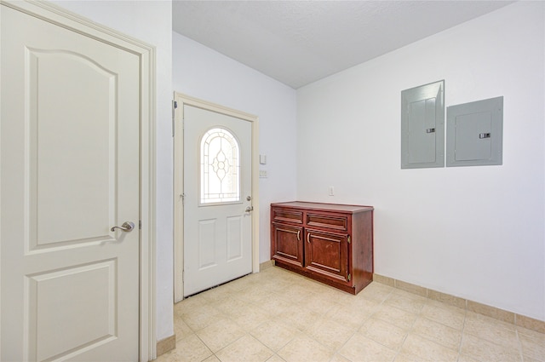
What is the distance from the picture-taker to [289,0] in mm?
1904

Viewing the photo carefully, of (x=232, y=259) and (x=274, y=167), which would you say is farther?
(x=274, y=167)

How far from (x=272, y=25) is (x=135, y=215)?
80.1 inches

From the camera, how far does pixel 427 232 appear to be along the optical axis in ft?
7.91

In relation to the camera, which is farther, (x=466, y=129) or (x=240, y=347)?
(x=466, y=129)

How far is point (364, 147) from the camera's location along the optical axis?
113 inches

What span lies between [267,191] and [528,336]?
106 inches

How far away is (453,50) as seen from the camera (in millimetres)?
2250

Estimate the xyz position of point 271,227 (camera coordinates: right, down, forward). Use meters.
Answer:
(-0.02, 0.65, 3.25)

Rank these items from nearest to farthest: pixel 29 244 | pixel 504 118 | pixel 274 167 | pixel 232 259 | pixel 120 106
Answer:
1. pixel 29 244
2. pixel 120 106
3. pixel 504 118
4. pixel 232 259
5. pixel 274 167

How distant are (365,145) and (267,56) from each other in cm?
159

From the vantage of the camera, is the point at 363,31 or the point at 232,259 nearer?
the point at 363,31

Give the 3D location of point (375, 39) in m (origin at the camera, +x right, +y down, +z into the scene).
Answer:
(1.07, -1.47, 2.43)

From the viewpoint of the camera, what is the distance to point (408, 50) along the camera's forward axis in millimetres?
2529

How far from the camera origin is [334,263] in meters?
2.58

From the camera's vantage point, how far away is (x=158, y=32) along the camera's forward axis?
160 cm

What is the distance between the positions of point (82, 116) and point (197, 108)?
125 centimetres

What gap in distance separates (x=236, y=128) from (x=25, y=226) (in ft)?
6.68

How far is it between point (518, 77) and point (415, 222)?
151cm

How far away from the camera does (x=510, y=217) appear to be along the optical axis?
6.48ft

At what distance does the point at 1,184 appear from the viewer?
44.1 inches

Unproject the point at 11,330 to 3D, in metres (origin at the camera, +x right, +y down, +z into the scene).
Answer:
(-1.28, 0.74, 1.15)

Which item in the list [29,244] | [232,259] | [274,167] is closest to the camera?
[29,244]
